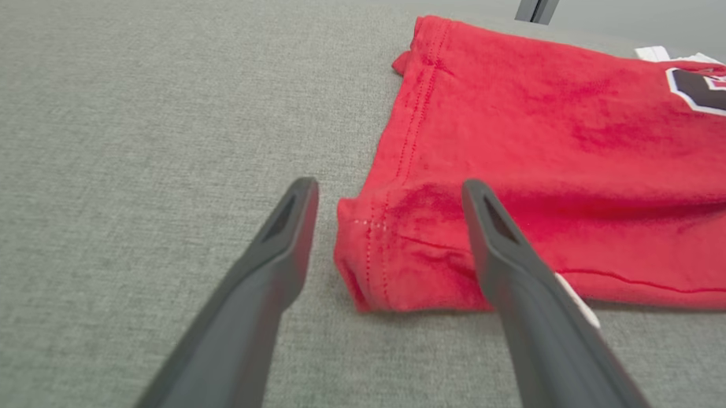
[request] For this image, determine the depth of the point at (303, 157).
[reply] Around 188 mm
[request] For this image, determine the depth of the point at (521, 2).
[reply] Around 609 mm
[request] Tell me the distance from the viewpoint to the point at (73, 137).
[reply] Around 189 mm
